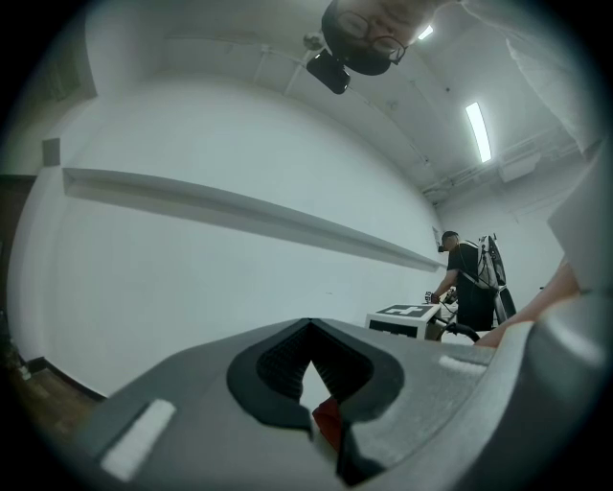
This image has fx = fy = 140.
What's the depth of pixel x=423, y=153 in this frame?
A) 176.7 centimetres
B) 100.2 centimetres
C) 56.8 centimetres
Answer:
A)
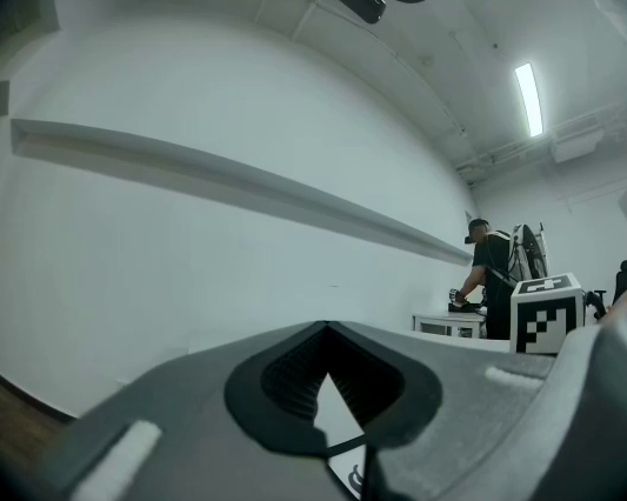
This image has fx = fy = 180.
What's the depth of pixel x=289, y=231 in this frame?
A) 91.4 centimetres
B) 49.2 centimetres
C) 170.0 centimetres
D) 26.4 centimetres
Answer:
A)
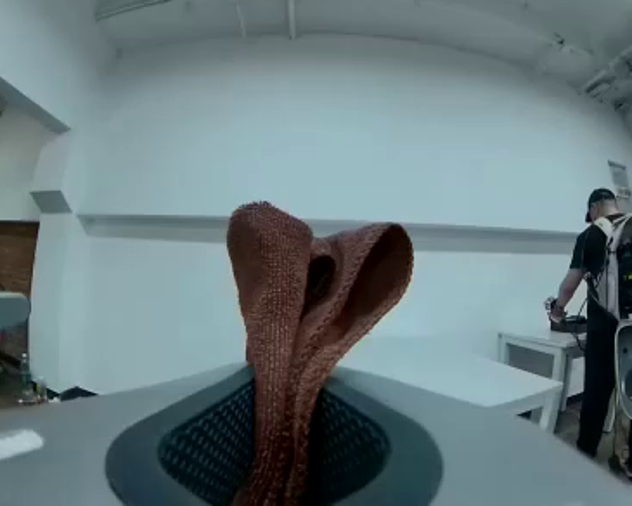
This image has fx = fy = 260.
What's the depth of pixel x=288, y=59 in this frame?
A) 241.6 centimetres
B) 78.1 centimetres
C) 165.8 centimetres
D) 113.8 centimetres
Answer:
C)
